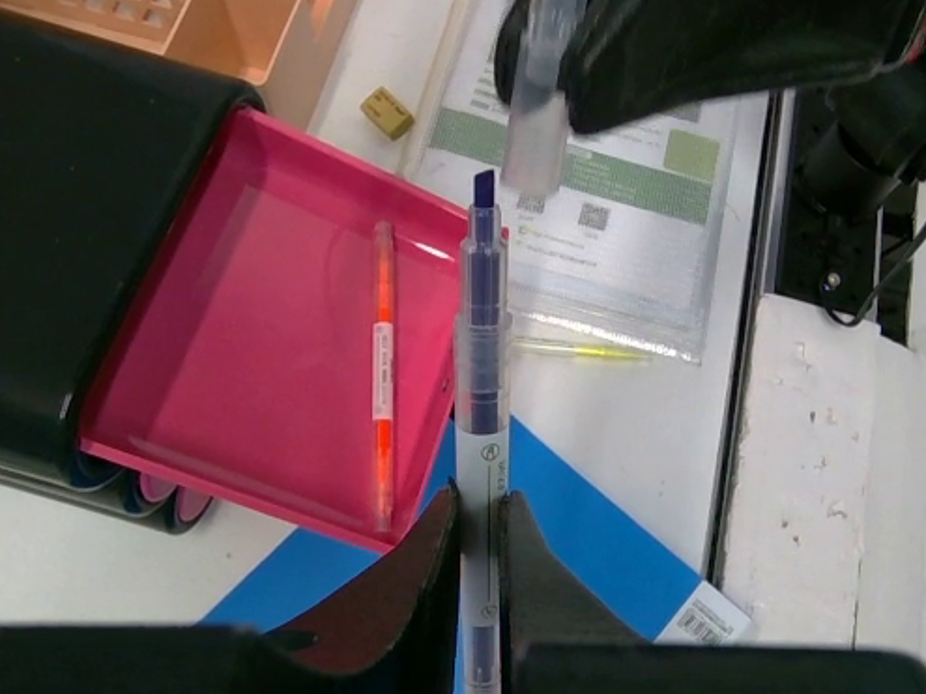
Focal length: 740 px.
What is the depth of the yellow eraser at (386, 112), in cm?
53.7
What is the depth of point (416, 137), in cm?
52.6
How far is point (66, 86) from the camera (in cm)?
30.4
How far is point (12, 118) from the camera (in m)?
0.296
